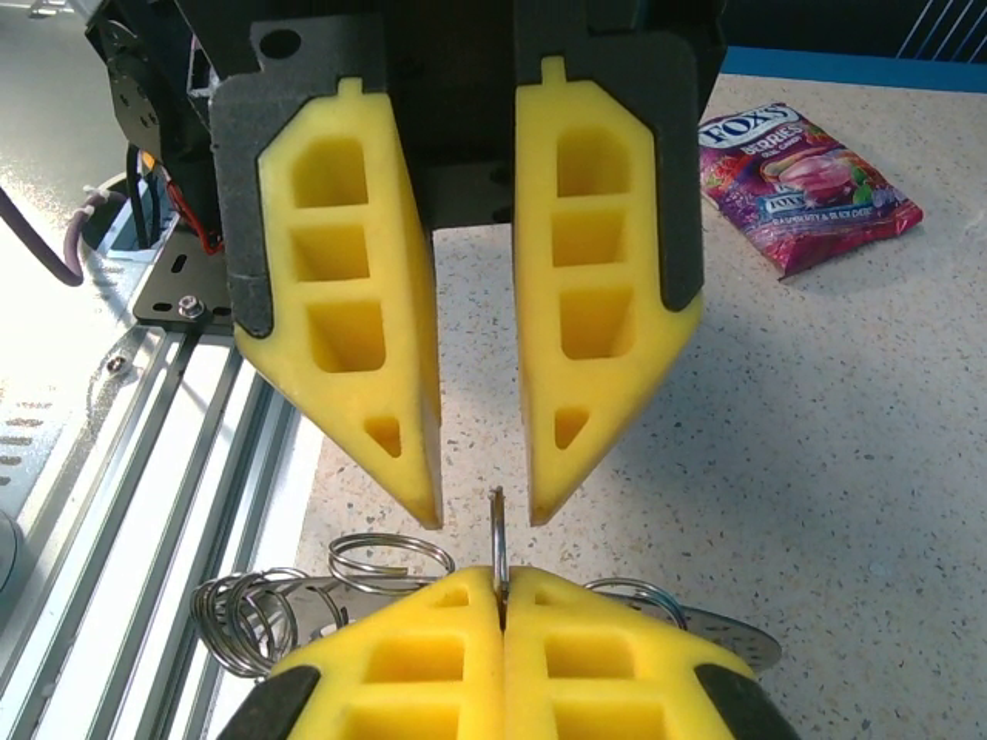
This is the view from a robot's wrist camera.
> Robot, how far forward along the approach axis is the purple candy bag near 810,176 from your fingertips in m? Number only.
0.367
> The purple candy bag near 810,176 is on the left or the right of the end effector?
right
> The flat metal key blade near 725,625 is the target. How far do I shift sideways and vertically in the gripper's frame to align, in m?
0.099 right / 0.143 down
